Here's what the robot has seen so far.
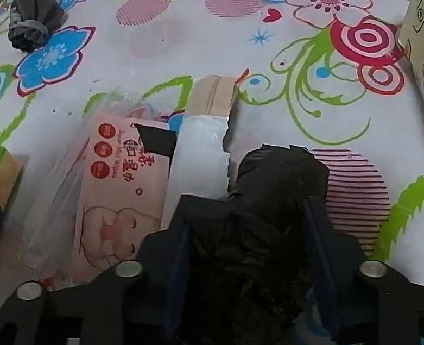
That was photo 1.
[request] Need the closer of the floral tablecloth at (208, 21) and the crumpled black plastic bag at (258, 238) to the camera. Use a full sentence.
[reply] Depth-wise, of the floral tablecloth at (208, 21) and the crumpled black plastic bag at (258, 238), the nearer is the crumpled black plastic bag.
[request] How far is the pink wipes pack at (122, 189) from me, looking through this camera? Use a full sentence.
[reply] The distance between the lens and the pink wipes pack at (122, 189) is 14.5cm.
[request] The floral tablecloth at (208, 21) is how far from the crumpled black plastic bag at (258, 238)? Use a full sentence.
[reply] Between the crumpled black plastic bag at (258, 238) and the floral tablecloth at (208, 21), the distance is 18.5cm.
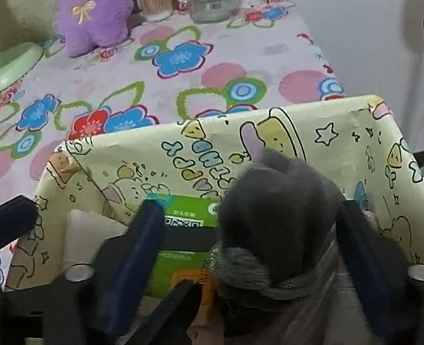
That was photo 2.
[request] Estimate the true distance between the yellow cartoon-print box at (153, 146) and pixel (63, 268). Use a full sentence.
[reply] The real-world distance between the yellow cartoon-print box at (153, 146) and pixel (63, 268) is approximately 8.6cm.
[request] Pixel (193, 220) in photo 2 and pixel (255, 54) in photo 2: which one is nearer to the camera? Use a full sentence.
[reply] Between pixel (255, 54) in photo 2 and pixel (193, 220) in photo 2, the nearer to the camera turns out to be pixel (193, 220) in photo 2.
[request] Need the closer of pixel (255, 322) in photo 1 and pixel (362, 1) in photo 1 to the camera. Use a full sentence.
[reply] For pixel (255, 322) in photo 1 versus pixel (362, 1) in photo 1, closer to the camera is pixel (255, 322) in photo 1.
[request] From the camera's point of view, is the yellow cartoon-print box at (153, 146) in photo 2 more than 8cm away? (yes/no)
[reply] Yes
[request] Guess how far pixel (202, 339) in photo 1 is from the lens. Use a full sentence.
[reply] Pixel (202, 339) in photo 1 has a depth from the camera of 10.4cm.
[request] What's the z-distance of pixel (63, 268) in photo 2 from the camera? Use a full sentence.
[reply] The image puts pixel (63, 268) in photo 2 at a depth of 16.5cm.
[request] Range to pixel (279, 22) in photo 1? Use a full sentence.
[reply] Relative to the camera, pixel (279, 22) in photo 1 sits at a depth of 21.7cm.
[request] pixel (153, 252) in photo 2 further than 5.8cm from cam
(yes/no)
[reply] Yes
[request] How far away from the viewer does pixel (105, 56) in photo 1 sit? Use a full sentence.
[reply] Seen from the camera, pixel (105, 56) in photo 1 lies at a depth of 23.9cm.
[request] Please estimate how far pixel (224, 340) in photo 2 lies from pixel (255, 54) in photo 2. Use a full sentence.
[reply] Going straight from pixel (224, 340) in photo 2 to pixel (255, 54) in photo 2 covers 33.5cm.
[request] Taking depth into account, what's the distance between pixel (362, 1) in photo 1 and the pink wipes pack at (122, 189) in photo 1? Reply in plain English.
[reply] Straight-line distance, pixel (362, 1) in photo 1 to the pink wipes pack at (122, 189) in photo 1: 21.9cm.
